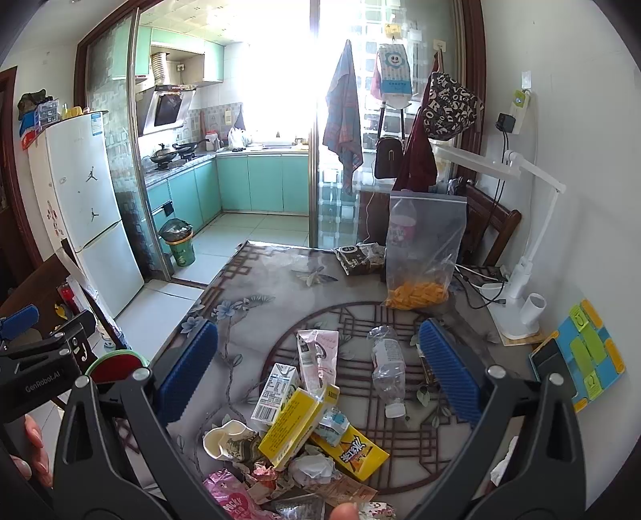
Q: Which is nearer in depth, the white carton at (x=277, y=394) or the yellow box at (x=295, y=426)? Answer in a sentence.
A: Between the white carton at (x=277, y=394) and the yellow box at (x=295, y=426), the one that comes first in depth is the yellow box.
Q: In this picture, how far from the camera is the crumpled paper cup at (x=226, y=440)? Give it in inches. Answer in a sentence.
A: The crumpled paper cup at (x=226, y=440) appears at a camera distance of 9.5 in.
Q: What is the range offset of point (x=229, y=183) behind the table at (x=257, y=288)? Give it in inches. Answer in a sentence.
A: The extra depth of point (x=229, y=183) over the table at (x=257, y=288) is 83.6 in.
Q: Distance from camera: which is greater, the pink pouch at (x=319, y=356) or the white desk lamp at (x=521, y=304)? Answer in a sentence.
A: As for the pink pouch at (x=319, y=356) and the white desk lamp at (x=521, y=304), the farther away is the white desk lamp.
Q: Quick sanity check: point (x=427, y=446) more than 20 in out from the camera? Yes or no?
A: no
